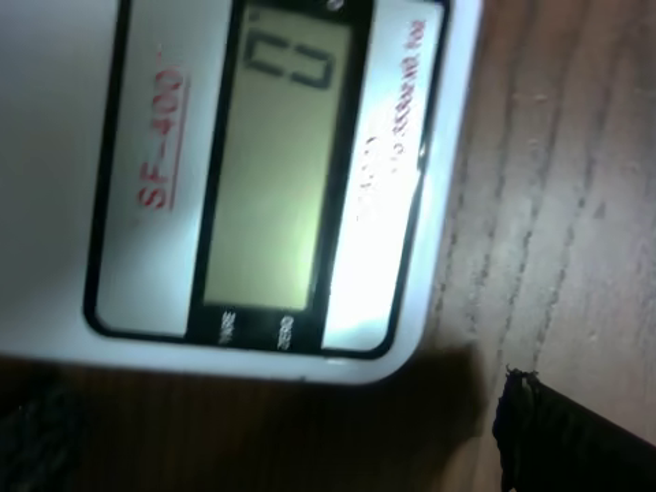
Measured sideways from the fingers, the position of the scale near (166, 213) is 21mm left.
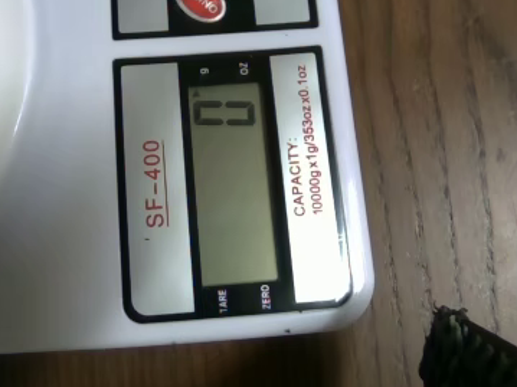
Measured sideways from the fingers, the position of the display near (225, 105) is 5mm right.
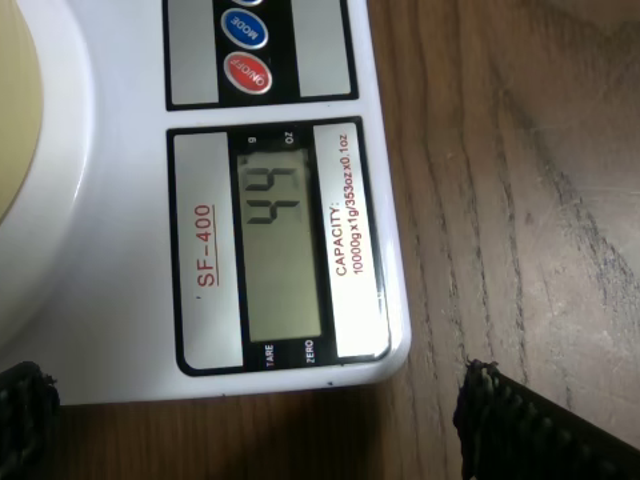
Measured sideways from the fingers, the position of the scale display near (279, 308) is 6mm right.
